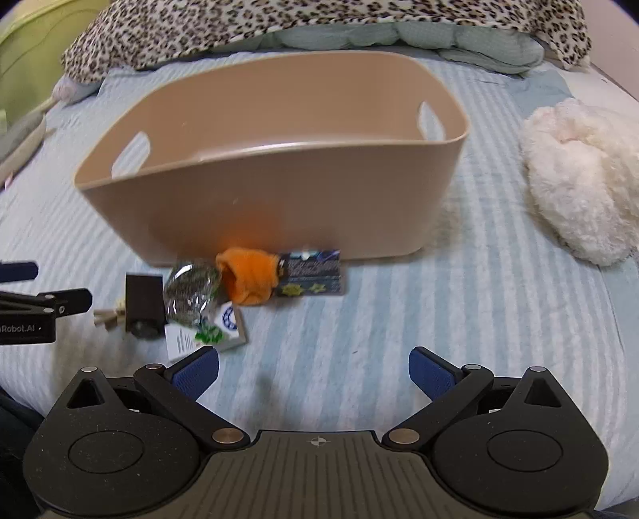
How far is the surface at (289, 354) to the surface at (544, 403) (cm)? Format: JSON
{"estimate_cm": 16.7}
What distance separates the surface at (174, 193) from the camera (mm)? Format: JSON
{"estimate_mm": 164}
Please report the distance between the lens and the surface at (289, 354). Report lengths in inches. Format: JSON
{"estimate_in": 8.1}
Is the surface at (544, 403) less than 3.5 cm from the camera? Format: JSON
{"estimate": false}
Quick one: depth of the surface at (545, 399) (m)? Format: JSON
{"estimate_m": 0.066}
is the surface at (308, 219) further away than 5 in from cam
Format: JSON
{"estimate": true}
